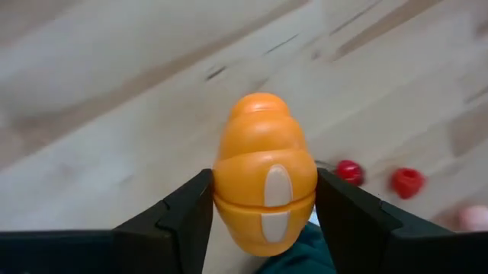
How far do I need to slide sideways to line up with the orange ribbed toy vegetable? Give it in millimetres.
3 to the left
On which side, left or right, of the fingers is the dark green cloth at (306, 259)?
right
vertical gripper-frame offset to the dark green cloth? Give it in millimetres.
102 down
What is the vertical displacement of the orange ribbed toy vegetable from the gripper axis in the gripper frame? Give it in millimetres.
15 up
